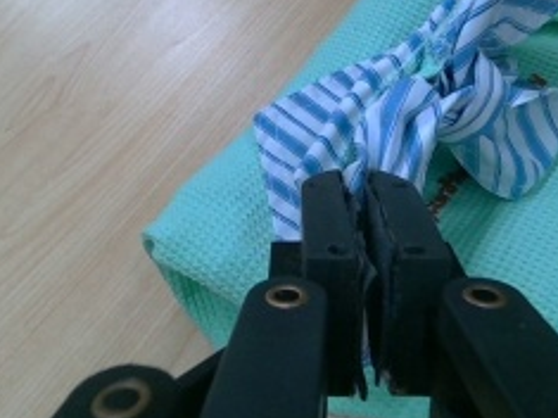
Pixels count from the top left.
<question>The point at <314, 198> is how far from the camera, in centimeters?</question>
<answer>9.3 centimeters</answer>
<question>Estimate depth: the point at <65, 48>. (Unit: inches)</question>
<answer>10.8 inches</answer>
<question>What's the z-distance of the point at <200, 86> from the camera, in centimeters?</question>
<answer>23.4 centimeters</answer>
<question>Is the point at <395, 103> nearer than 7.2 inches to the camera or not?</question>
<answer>Yes</answer>
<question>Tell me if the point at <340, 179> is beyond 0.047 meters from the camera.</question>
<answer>Yes</answer>
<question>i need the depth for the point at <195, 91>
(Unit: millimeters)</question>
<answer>233 millimeters</answer>
